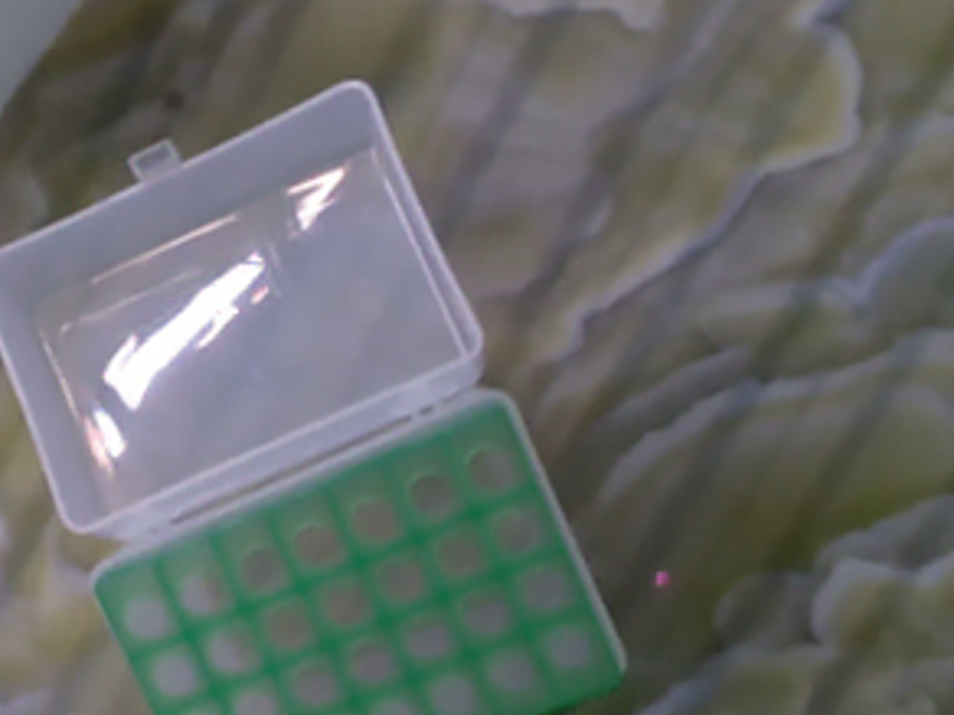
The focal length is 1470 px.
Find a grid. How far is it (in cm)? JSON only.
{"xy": [364, 628], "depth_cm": 39.8}
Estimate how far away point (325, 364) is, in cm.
51.8
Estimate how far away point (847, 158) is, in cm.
49.7
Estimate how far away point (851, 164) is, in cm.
49.8
